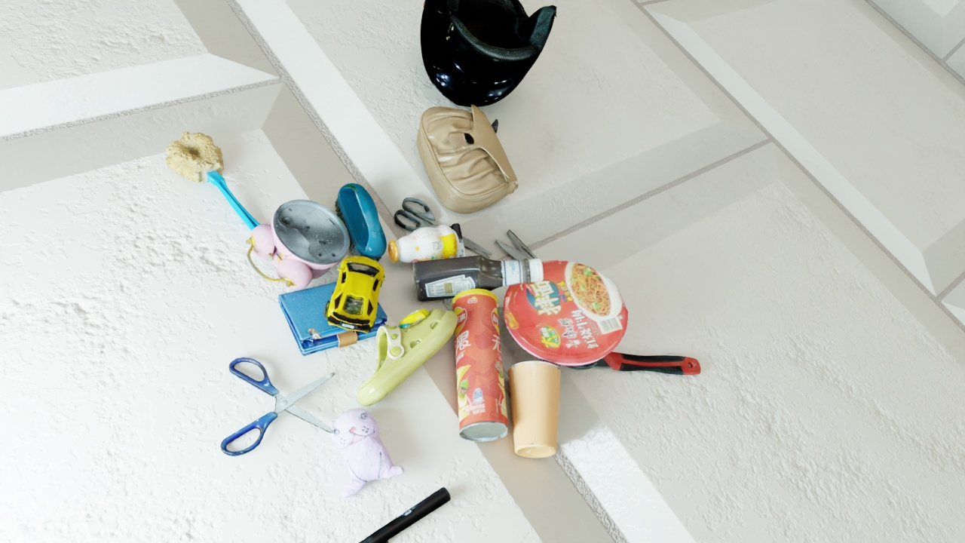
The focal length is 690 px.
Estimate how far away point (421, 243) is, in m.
1.06
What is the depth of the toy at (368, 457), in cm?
89.6
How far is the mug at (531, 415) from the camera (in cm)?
99.1
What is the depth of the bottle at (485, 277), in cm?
105.8
